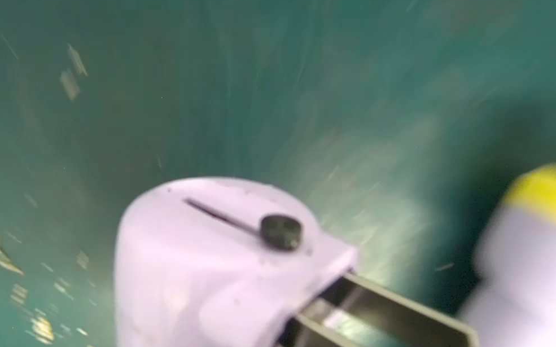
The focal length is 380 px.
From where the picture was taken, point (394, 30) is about 5.1 in away.
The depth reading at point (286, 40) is 4.9 in.
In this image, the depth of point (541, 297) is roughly 4.6 in.
